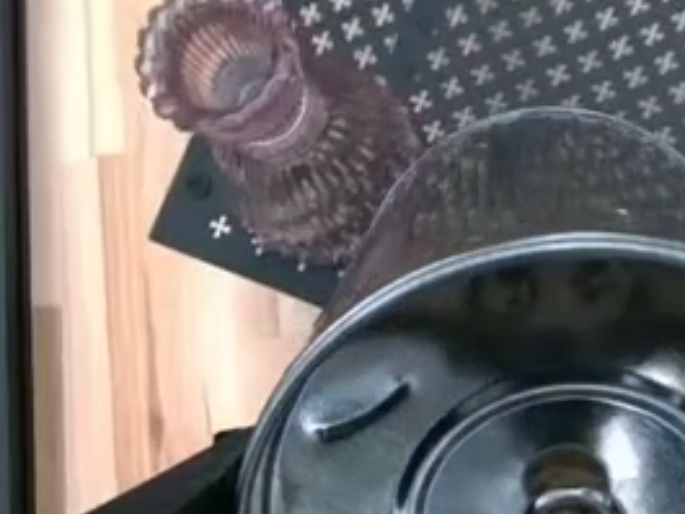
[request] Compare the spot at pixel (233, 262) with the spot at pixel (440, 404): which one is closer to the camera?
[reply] The spot at pixel (440, 404)
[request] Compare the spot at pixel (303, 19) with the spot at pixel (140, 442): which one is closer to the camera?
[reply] The spot at pixel (303, 19)
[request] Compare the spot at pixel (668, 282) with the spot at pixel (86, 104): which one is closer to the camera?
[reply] The spot at pixel (668, 282)
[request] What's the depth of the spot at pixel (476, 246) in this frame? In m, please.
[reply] 0.080 m
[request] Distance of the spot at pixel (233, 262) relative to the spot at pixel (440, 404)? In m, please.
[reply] 0.214 m
